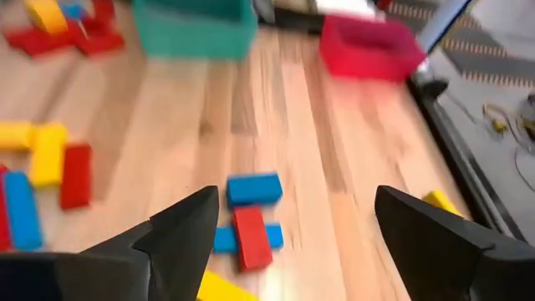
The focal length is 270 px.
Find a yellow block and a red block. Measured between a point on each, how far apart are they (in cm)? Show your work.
Yellow block: at (51, 133), depth ~ 30.2 cm
Red block: at (253, 241), depth ~ 28.0 cm
Offset in the image plane ~ 25.5 cm
Depth offset = 30.2 - 28.0 = 2.2 cm
Distance = sqrt(offset in the image plane**2 + depth offset**2) = sqrt(25.5**2 + 2.2**2) = 25.6 cm
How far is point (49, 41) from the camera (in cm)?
38.3
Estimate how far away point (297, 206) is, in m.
0.340
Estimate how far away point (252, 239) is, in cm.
28.1
